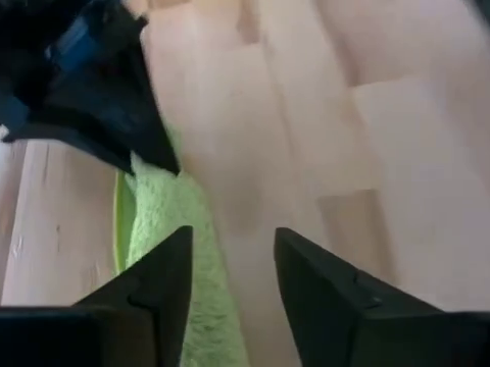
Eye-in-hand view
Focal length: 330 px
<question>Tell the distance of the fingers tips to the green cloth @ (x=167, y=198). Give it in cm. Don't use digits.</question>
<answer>Eight centimetres.</answer>
